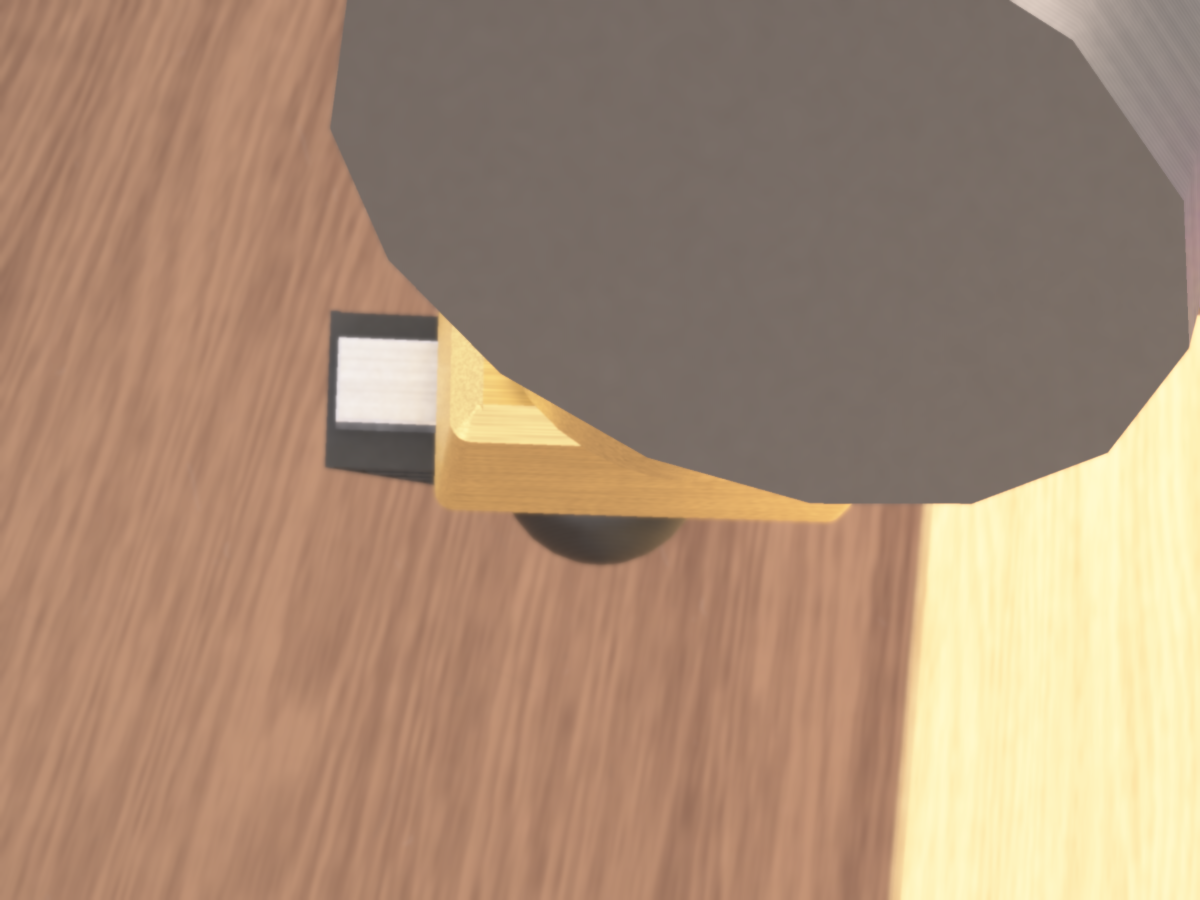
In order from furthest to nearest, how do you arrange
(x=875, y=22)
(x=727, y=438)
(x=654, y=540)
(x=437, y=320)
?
(x=654, y=540) > (x=437, y=320) > (x=727, y=438) > (x=875, y=22)

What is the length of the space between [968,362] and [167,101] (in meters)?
1.625

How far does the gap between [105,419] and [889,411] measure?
141.4cm

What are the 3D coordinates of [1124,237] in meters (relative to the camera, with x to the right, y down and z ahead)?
(0.043, -0.017, 0.175)

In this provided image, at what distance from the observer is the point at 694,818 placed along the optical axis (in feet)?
4.484

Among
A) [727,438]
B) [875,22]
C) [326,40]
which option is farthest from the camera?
[326,40]

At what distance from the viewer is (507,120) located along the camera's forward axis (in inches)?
7.48

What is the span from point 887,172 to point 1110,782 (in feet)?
1.398

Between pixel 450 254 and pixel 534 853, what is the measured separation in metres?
1.180

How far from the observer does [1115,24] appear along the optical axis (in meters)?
0.166

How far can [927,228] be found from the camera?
182 millimetres

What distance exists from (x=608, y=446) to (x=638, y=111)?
0.403 feet

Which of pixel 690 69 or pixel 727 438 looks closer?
pixel 690 69

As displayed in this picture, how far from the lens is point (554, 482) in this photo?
0.338 metres

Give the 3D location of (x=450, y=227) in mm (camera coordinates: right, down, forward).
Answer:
(-14, -21, 205)

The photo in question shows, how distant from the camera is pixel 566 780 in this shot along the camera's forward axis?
4.544ft

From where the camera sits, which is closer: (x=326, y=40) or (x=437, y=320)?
(x=437, y=320)

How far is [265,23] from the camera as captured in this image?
1.798m

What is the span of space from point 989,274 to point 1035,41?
27 mm

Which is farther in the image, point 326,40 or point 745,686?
point 326,40

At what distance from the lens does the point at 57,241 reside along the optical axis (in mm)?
1665

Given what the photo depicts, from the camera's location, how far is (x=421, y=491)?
1519 mm

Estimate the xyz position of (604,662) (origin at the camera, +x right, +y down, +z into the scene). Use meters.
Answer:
(0.003, 0.142, 1.434)
